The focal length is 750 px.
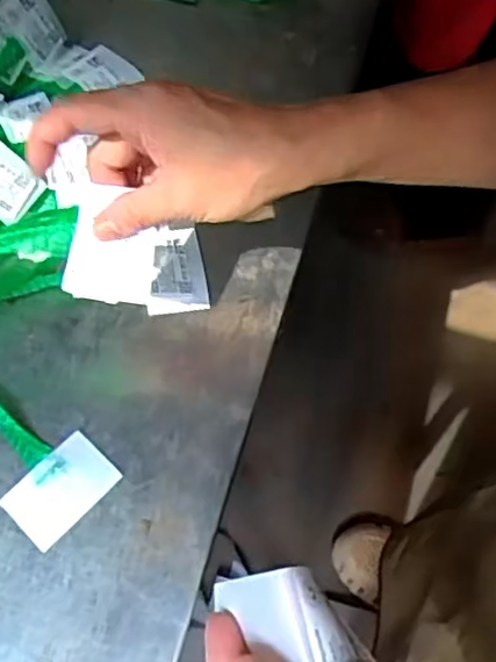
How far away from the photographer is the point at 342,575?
3.855 feet

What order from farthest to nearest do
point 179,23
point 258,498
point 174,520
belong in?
1. point 258,498
2. point 179,23
3. point 174,520

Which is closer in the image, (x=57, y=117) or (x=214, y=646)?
(x=214, y=646)

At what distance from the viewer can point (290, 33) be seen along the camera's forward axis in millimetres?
579

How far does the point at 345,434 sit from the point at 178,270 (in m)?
0.854

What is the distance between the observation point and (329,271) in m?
1.272

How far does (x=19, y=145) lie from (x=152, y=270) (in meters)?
0.124

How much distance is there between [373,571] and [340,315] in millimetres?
415

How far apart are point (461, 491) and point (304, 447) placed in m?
0.275

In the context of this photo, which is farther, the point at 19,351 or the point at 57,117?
the point at 19,351

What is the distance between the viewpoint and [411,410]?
1.307 metres

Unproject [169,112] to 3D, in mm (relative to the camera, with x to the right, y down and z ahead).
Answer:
(-36, -98, 334)

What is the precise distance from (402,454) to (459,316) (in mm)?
287

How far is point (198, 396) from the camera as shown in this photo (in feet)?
1.498

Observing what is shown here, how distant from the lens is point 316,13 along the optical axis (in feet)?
1.925

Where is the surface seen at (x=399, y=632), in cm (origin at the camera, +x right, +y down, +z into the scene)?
(11.8, 23.6, 59.7)

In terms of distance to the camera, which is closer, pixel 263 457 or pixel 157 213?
pixel 157 213

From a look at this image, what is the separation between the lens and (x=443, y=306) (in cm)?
143.6

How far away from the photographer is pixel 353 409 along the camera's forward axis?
4.237ft

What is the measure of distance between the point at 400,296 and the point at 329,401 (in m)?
0.244

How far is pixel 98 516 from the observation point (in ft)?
1.402

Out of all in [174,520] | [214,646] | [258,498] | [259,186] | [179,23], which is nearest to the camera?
[214,646]

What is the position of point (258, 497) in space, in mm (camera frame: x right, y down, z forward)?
(16, 272, 1230)
